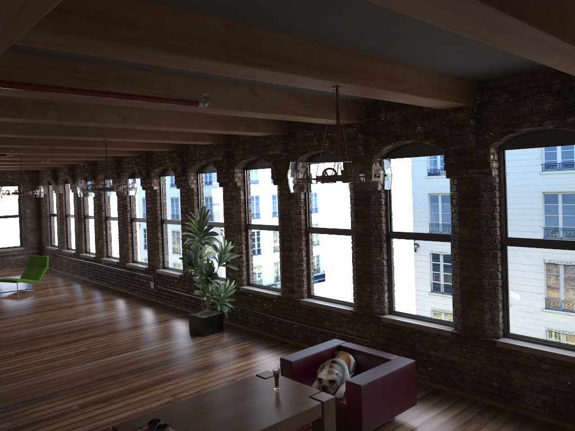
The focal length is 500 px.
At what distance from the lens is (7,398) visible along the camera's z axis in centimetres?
580

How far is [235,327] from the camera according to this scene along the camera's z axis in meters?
8.44

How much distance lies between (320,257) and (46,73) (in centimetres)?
458

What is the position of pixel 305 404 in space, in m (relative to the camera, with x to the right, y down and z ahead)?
(0.15, 1.76, 4.12)

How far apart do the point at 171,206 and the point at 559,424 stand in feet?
25.6

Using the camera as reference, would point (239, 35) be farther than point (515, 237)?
No

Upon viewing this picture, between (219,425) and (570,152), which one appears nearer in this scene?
(219,425)

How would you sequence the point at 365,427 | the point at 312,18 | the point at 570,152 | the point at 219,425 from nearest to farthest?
the point at 312,18, the point at 219,425, the point at 365,427, the point at 570,152

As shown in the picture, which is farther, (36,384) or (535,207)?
(36,384)

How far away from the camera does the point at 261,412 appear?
400 cm

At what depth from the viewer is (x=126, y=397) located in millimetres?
5714

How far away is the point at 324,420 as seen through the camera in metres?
4.17

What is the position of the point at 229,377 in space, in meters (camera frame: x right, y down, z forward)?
(-0.72, 2.31, 6.20)

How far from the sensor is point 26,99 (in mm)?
4964

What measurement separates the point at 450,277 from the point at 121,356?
470 cm

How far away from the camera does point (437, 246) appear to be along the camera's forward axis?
5834mm

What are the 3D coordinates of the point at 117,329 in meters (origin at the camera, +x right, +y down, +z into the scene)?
(-2.94, 2.36, 8.58)

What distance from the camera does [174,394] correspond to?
576cm

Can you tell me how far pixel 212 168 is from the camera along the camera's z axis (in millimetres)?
9183

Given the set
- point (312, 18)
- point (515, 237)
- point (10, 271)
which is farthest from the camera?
point (10, 271)

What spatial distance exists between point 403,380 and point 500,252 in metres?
1.69

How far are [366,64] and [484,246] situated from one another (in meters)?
2.51

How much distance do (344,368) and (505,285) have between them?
1928mm
